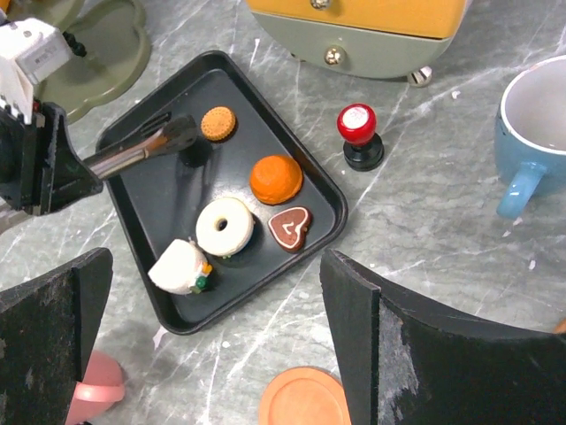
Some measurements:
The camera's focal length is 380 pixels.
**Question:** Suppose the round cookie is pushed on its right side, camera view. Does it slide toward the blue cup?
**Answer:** no

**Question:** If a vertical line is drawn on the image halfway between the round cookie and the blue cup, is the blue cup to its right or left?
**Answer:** right

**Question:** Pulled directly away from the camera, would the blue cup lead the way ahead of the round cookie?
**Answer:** no

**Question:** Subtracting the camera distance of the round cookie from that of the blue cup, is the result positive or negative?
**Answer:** negative

